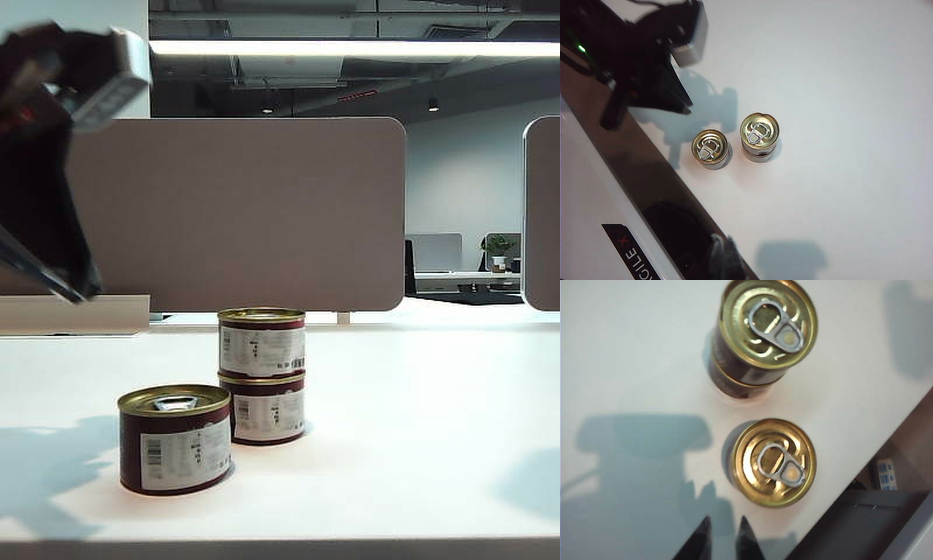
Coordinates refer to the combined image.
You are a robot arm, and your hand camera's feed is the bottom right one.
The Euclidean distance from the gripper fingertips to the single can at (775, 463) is 7 centimetres.
